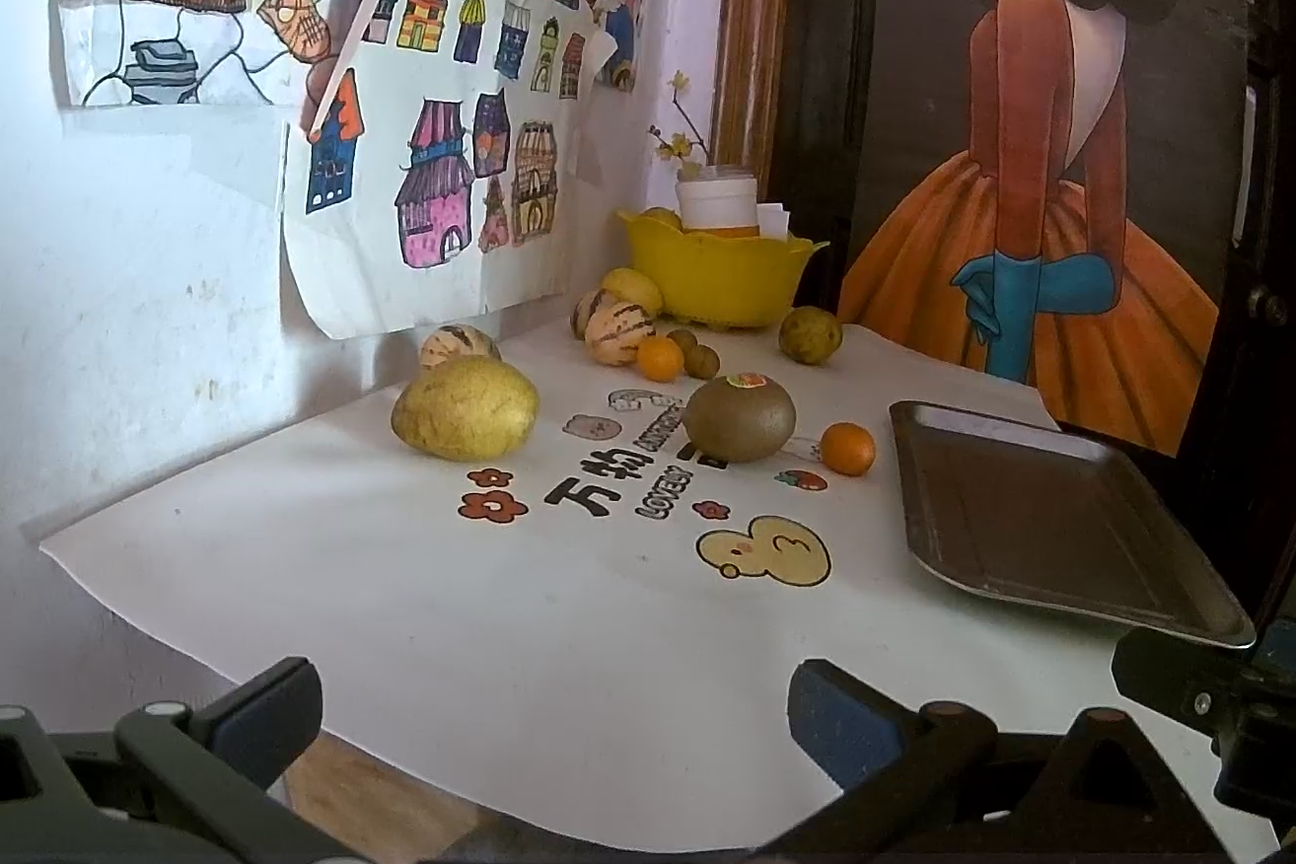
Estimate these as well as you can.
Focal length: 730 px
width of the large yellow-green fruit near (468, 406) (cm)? 6.4 centimeters
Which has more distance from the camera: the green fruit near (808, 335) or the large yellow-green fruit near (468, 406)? the green fruit
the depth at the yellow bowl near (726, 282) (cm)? 65.9 centimeters
